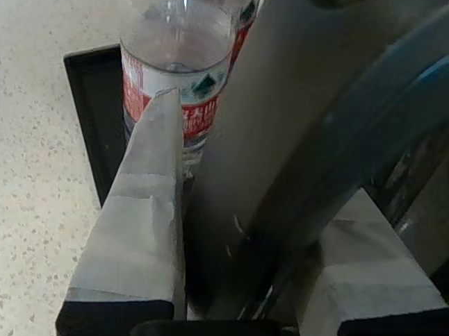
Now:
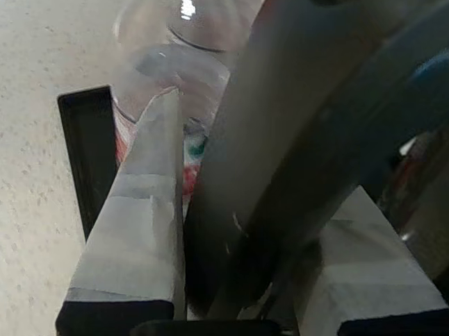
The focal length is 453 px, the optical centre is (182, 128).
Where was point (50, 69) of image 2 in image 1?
[55, 33]
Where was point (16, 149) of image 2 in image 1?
[25, 107]
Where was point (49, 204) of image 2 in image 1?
[60, 156]
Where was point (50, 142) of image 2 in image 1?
[58, 100]
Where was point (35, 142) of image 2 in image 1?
[43, 100]
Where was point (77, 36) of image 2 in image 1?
[79, 2]
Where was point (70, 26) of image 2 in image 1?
out of view
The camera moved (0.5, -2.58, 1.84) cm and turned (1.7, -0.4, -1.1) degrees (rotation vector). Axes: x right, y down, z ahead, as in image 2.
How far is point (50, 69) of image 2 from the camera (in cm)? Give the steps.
In image 1: (55, 33)
Lens distortion: small
Without the rotation = (55, 33) rotated by (-1.7, 0.4, 1.1) degrees = (61, 45)
Shift in y = 45 - 69 = -24 px
Pixels from centre = 45 - 128 = -83 px
Depth = (focal length * move down - pixels from centre * move ahead) / shift = (453 * (-2.58) - (-83) * 1.84) / (-24) = (-1168.74 - (-152.72)) / (-24) = -1016.02 / (-24) = 42.3 cm
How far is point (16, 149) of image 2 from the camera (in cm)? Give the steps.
In image 1: (25, 107)
Lens distortion: small
Without the rotation = (25, 107) rotated by (-1.7, 0.4, 1.1) degrees = (29, 118)
Shift in y = 118 - 149 = -31 px
Pixels from centre = 118 - 128 = -10 px
Depth = (focal length * move down - pixels from centre * move ahead) / shift = (453 * (-2.58) - (-10) * 1.84) / (-31) = (-1168.74 - (-18.4)) / (-31) = -1150.34 / (-31) = 37.1 cm
